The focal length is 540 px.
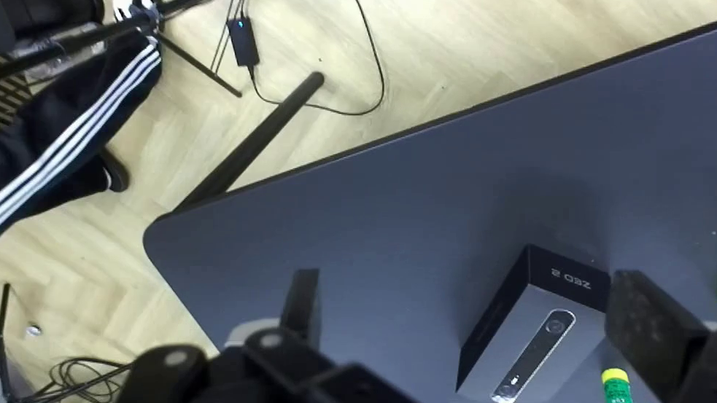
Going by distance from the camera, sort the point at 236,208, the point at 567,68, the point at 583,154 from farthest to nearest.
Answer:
the point at 567,68 > the point at 236,208 > the point at 583,154

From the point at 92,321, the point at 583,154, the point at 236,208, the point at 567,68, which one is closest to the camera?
the point at 583,154

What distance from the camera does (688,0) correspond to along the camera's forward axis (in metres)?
1.111

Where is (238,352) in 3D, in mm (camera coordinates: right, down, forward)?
(-26, 33, 115)

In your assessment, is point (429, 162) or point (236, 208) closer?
point (429, 162)

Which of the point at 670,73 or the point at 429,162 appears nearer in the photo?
the point at 670,73

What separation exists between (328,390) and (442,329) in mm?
648

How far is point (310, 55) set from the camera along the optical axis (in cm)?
137.8

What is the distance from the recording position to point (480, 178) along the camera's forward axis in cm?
58.7

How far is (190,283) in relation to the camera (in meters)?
0.783

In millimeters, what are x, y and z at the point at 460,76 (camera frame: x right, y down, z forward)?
(247, -300, 1305)

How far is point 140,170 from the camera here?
172.1 cm

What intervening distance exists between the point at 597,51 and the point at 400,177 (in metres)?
0.824

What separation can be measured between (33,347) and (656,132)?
2655mm

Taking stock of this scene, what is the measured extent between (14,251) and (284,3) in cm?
152.6

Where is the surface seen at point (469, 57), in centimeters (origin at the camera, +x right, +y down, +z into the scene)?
(26.2, -34.0, 127.8)

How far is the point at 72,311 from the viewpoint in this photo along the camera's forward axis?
7.155 feet

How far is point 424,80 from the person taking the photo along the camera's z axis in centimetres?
133.2

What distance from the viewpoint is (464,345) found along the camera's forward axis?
716 mm

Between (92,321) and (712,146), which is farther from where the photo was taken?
(92,321)

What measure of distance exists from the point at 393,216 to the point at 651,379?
19.97 inches

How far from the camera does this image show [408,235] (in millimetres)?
647

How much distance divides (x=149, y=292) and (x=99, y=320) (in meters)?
0.345
